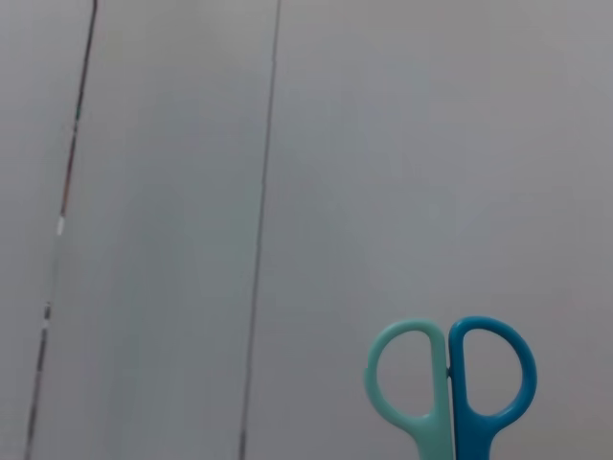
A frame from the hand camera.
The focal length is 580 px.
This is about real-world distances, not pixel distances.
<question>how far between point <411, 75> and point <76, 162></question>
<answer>about 55.4 cm</answer>
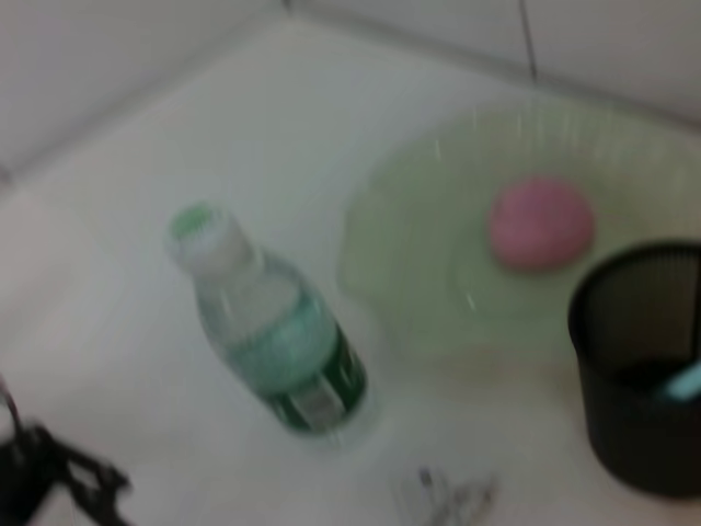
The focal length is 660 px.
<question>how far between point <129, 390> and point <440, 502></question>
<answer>about 23.8 cm</answer>
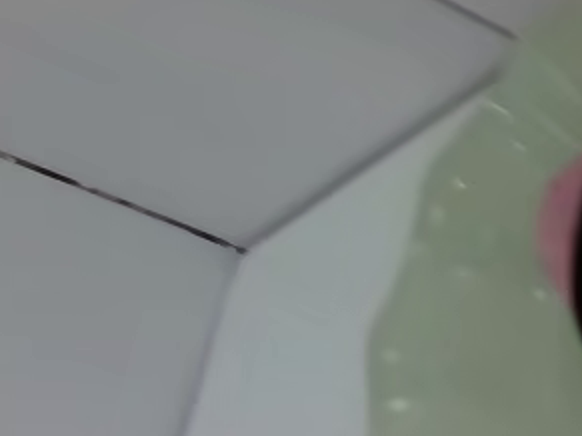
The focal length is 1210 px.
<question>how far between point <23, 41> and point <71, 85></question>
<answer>about 4.7 cm</answer>
